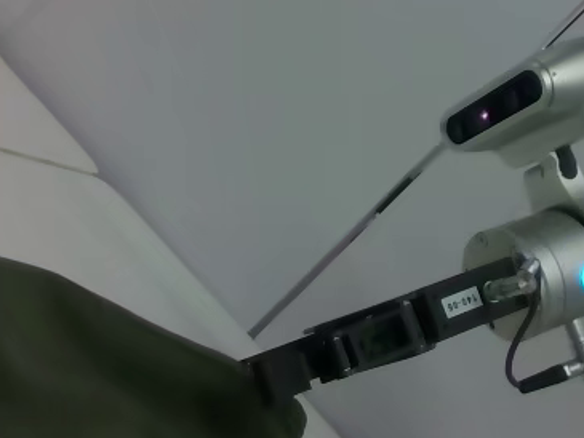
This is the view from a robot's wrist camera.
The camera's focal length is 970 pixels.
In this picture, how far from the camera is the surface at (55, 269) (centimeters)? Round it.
It's 58cm away.
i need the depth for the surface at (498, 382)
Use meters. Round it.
Close to 0.79m.
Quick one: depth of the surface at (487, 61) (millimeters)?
Maybe 780mm.
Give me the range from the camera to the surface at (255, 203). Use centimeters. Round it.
About 83cm from the camera.
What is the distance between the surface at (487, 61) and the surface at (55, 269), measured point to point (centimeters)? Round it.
roughly 39cm
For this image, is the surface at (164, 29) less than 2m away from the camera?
yes
